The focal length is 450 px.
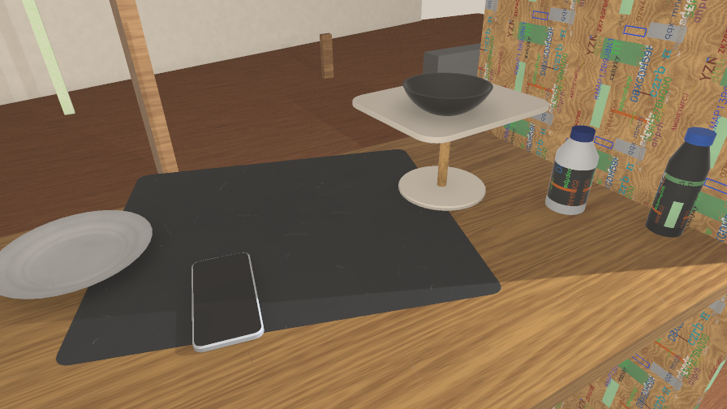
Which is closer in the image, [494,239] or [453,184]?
[494,239]

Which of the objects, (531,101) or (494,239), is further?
(531,101)

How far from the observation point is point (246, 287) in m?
0.52

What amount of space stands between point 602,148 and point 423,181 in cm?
30.0

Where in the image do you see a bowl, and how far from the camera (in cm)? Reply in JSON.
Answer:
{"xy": [447, 89], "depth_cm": 65.2}

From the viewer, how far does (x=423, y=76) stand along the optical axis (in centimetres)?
64.9

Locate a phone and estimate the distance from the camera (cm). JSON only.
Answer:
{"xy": [224, 303], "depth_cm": 49.8}

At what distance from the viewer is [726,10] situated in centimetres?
54.7

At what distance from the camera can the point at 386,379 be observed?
0.42 meters

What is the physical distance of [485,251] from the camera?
0.58m

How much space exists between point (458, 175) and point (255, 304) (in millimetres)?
408

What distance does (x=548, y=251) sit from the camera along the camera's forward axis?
58.3cm

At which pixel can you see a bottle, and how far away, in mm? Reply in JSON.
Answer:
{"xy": [573, 172], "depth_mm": 623}

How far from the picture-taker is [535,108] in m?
0.62

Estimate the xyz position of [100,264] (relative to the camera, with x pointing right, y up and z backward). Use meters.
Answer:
(-0.331, -0.076, -0.566)

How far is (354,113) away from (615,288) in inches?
96.89

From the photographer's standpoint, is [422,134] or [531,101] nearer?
[422,134]

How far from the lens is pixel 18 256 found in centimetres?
57.1

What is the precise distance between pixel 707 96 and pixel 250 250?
63.2 centimetres

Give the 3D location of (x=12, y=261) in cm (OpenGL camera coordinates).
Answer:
(-43.7, -7.1, -56.1)
